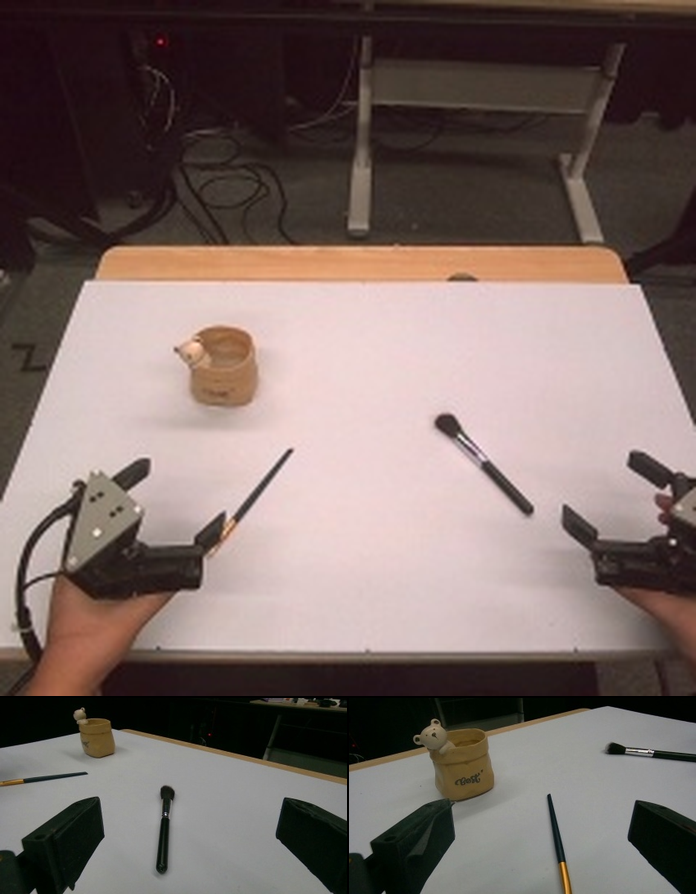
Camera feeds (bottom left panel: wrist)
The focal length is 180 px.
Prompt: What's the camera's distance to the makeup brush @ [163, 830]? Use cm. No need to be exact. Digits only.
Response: 21

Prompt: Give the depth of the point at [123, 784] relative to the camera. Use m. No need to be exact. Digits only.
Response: 0.32

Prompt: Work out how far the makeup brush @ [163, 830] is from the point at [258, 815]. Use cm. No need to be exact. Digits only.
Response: 14

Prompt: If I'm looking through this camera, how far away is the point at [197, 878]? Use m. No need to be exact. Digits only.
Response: 0.17

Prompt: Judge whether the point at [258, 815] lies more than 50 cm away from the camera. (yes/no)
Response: No

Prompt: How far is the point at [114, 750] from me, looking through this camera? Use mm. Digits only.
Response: 471

